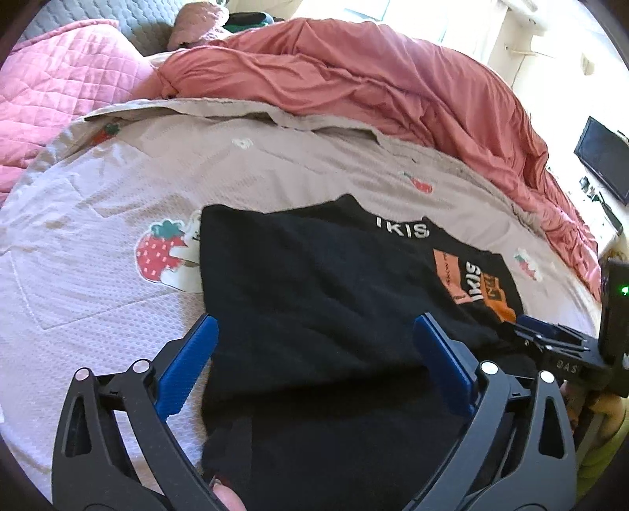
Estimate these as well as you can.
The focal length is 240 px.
Is the distance from the camera to the spot at (308, 330) greater than the distance to the spot at (274, 238)?
No

how far away is the spot at (359, 391) from the spot at (414, 375)
1.7 inches

From this vantage point, how far off is the spot at (167, 183)?
9.1 inches

I'd like the distance from the camera to the spot at (188, 359).
3.1 inches

what is distance of the spot at (310, 353) to the camera
5.0 inches

What is the direct line distance between the spot at (308, 330) and the spot at (188, 359)?
2.9 inches

If I'm looking through this camera, how far away is the spot at (359, 391)?
5.0 inches

